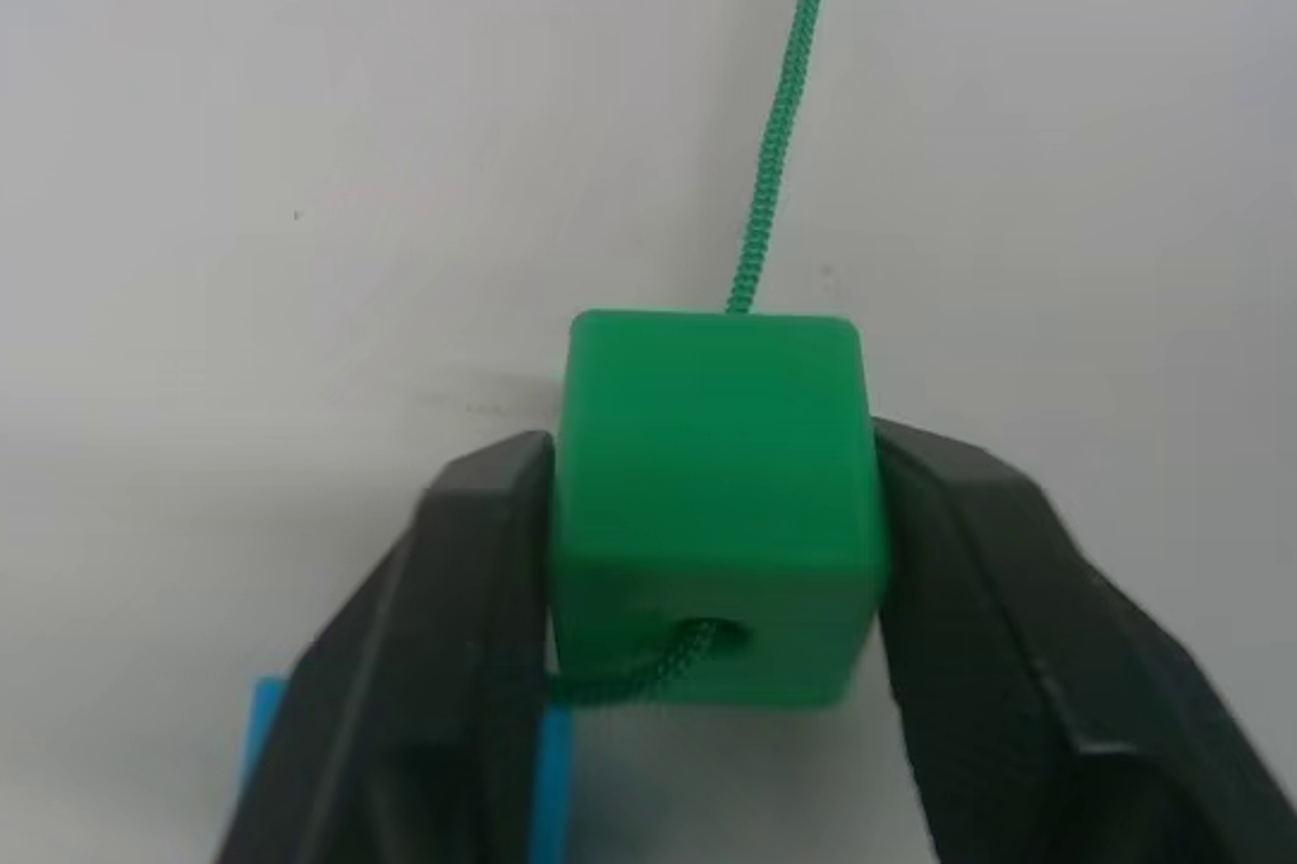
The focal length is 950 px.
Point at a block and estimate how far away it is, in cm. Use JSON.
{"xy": [719, 494], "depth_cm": 8.1}
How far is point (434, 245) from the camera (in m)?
0.122
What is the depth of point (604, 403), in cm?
8.7
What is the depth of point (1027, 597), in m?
0.064
